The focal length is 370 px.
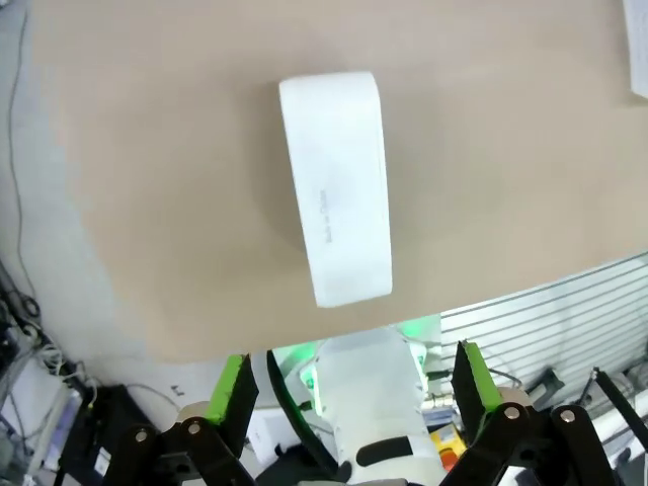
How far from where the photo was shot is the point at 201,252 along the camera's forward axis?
274 millimetres

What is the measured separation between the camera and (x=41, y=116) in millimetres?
940

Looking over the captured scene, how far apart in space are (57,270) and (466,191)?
1.527 metres

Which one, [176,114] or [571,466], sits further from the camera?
[176,114]

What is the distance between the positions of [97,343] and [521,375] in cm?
161.3

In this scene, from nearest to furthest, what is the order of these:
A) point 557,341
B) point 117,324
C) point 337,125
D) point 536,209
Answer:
point 337,125, point 536,209, point 557,341, point 117,324

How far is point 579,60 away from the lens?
0.727 feet

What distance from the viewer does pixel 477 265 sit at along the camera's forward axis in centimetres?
30.2

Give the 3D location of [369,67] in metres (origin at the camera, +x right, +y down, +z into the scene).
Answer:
(0.030, -0.120, 0.223)

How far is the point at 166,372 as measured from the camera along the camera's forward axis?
4.911ft

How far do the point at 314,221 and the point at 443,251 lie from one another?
0.475ft

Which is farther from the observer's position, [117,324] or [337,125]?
[117,324]

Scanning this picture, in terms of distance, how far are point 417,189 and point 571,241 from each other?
178mm

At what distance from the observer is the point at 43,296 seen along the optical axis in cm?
126.0

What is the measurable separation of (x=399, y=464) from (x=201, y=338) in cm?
22.6

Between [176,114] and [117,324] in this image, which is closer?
[176,114]

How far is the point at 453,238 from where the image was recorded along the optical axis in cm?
28.8

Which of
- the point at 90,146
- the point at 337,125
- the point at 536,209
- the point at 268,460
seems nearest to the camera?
the point at 337,125

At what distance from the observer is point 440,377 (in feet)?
1.643

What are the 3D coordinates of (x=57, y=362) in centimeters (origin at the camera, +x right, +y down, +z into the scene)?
(-128.7, 55.2, 138.2)

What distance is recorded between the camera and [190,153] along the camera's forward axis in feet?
0.782

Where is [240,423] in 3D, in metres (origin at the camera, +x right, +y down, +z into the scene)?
(-0.028, 0.058, 0.111)

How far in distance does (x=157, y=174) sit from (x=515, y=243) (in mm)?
299
